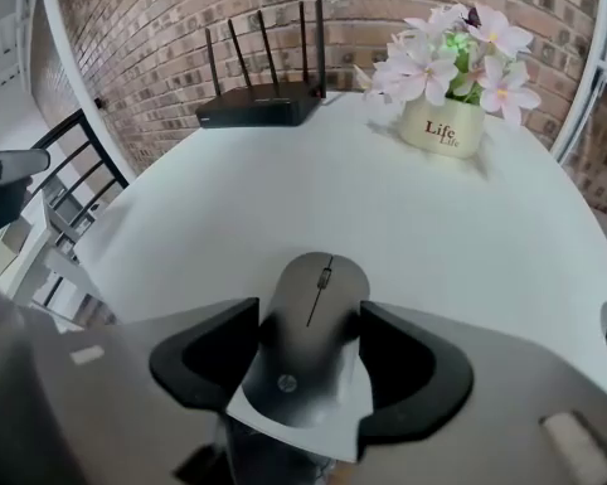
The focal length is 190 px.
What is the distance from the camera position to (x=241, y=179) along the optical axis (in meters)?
0.23

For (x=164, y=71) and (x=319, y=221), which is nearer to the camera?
(x=319, y=221)

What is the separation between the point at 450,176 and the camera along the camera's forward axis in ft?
0.62

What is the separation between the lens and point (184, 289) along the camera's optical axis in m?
0.15

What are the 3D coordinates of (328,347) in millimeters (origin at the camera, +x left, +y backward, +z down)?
(-14, -109, 63)

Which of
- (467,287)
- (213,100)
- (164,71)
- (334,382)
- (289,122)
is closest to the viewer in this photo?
(334,382)

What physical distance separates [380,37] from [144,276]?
60.6 cm

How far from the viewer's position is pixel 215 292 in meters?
0.15

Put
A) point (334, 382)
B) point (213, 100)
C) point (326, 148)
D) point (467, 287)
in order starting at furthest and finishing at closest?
point (213, 100), point (326, 148), point (467, 287), point (334, 382)

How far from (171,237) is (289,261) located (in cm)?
13.8

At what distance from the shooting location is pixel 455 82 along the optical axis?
0.13 meters

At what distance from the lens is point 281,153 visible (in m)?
0.25

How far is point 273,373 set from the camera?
0.343ft

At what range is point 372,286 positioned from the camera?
0.457ft

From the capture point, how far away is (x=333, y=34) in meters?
0.28

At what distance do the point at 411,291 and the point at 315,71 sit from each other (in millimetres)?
550

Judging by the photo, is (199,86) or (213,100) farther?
(199,86)

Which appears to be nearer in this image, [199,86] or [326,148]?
[326,148]

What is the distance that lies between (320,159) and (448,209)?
165 millimetres

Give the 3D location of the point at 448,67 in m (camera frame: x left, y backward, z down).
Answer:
(-0.137, -0.101, -0.156)

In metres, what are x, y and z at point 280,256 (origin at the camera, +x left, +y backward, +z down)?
(0.020, -0.163, 0.012)

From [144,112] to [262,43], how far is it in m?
0.85

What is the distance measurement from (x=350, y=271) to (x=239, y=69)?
0.66m
